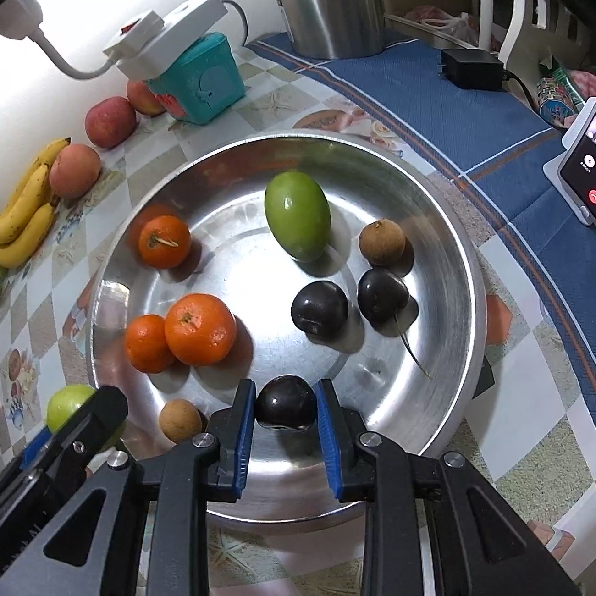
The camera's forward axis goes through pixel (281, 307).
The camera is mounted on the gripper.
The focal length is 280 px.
Operator: Please state where the dark plum is relative to the camera as three numbers (x, y, z) in millimetres, using axes x right, y down, z forward.
Robot: (1, 37, 109)
